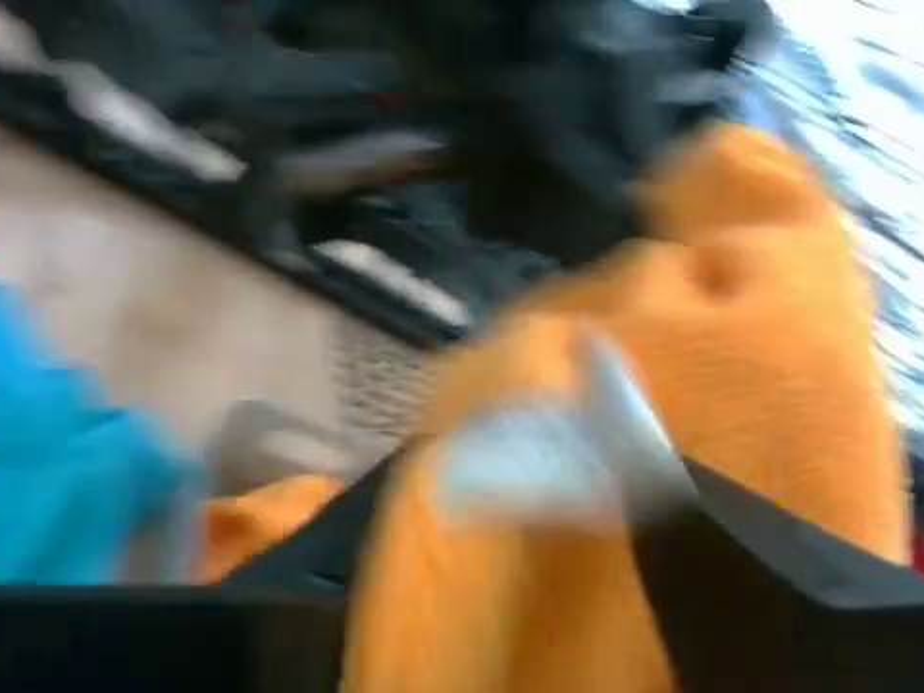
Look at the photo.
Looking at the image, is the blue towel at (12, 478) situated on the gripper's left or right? left
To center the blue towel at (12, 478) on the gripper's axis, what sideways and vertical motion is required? left: 19.9 centimeters; down: 8.2 centimeters
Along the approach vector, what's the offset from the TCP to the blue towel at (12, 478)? 12.1 centimeters
